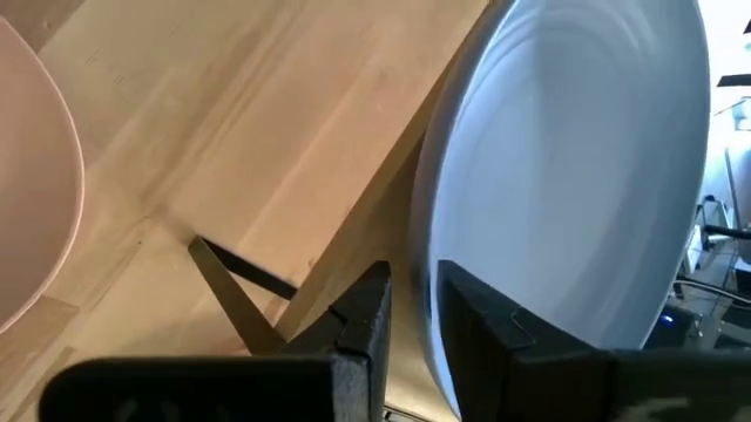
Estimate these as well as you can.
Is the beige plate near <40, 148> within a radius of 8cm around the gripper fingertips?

No

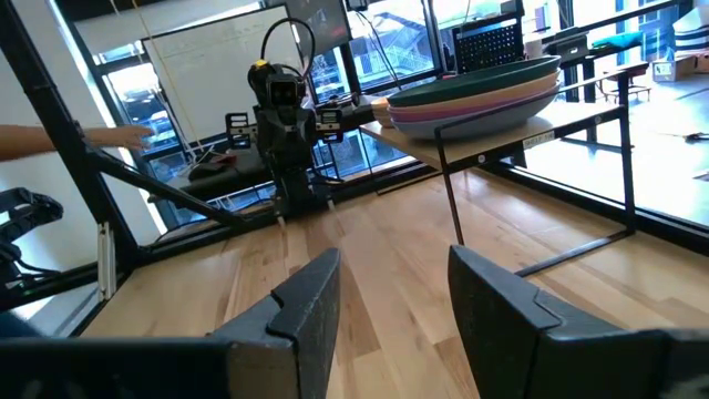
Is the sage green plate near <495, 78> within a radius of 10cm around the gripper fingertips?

No

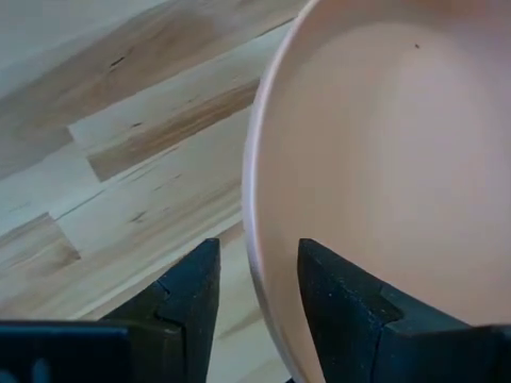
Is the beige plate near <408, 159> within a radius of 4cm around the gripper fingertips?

No

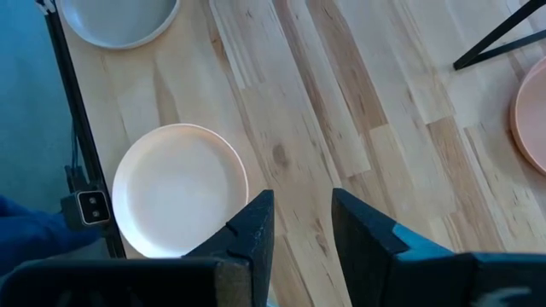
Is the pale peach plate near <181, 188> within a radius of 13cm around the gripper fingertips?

No

